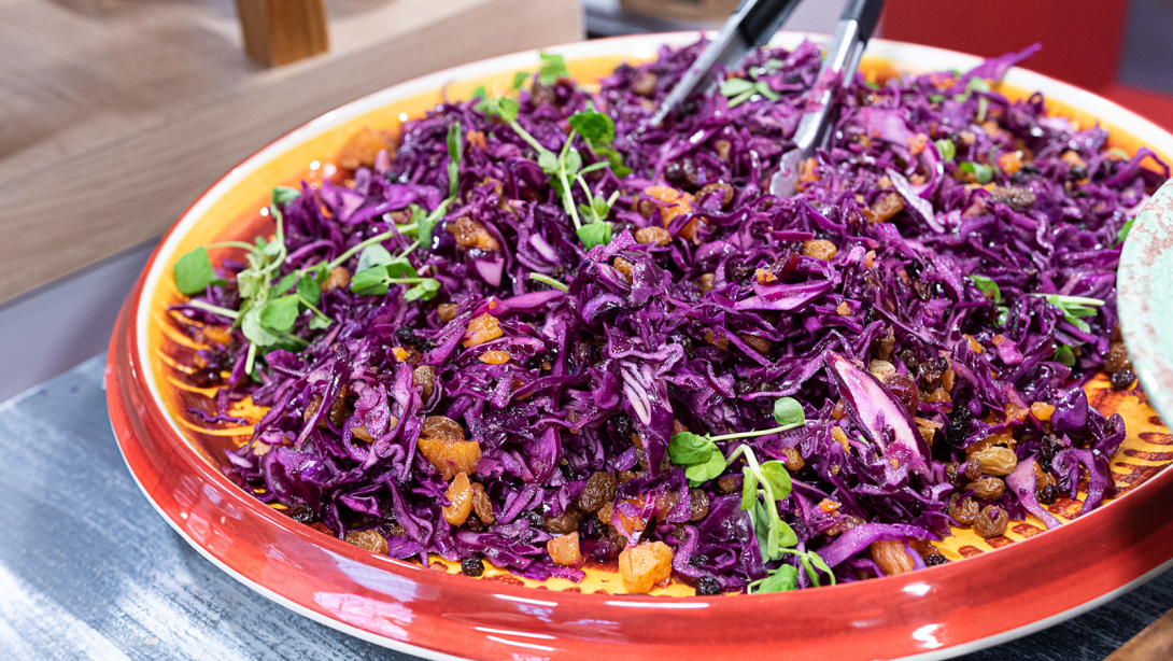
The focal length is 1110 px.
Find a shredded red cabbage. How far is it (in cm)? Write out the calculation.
Pixel: (697, 324)
Edge pixels: (205, 380), (1112, 282)
Apparent size = √((1112 - 205)² + (380 - 282)²) = 912 px
Actual size ≈ 31.0 cm
Distance from the camera = focal length · actual size / apparent size = 1110 · 31.0 / 912 = 37.7 cm
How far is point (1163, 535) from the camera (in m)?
0.311
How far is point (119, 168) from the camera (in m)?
0.541
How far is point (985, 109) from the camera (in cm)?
51.2
